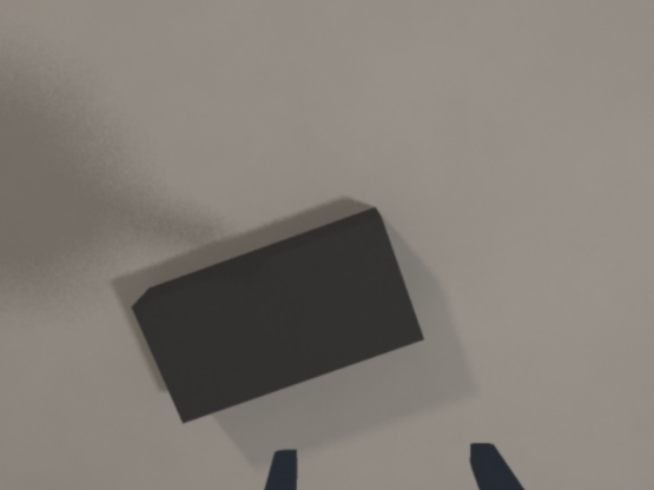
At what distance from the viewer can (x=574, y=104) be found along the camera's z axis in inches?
10.02

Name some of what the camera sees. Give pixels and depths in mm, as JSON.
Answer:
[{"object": "block", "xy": [278, 316], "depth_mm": 243}]

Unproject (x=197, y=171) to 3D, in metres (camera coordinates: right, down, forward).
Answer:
(-0.051, -0.029, 0.258)

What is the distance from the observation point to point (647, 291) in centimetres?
27.1

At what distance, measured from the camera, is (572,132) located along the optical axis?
0.26 metres

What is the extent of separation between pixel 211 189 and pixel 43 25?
0.285ft

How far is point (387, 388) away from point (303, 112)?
0.12m

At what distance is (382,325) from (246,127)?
0.09 metres

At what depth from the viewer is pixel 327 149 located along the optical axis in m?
0.26

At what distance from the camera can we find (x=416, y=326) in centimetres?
24.5

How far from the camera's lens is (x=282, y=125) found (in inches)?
10.03

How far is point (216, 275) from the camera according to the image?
0.797ft

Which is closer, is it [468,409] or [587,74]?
[587,74]

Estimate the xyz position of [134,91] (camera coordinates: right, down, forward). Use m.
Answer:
(-0.074, -0.059, 0.251)

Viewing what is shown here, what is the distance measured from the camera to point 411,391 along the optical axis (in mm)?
279

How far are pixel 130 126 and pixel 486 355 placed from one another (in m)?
0.17

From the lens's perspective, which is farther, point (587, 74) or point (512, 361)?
point (512, 361)
